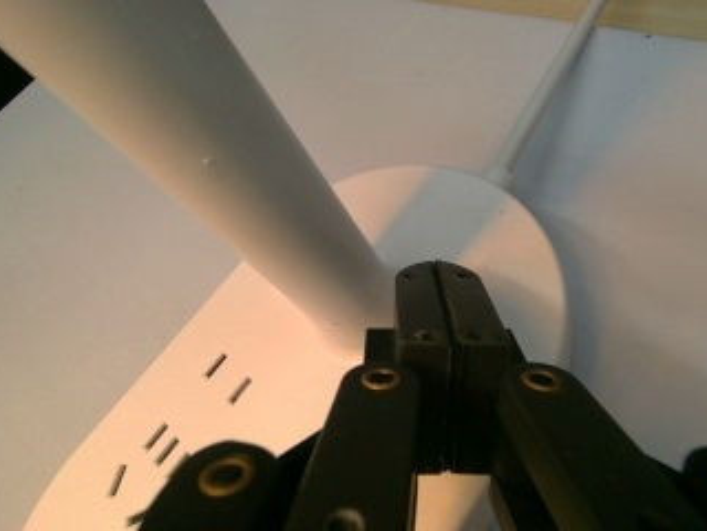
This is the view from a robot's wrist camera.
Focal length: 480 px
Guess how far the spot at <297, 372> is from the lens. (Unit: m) It's 0.128 m away.
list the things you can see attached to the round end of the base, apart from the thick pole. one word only cable
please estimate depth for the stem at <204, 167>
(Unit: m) 0.073 m.
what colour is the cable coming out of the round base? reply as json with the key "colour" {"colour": "white"}
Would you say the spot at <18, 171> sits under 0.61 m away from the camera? Yes.
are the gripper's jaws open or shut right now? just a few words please shut, tips together
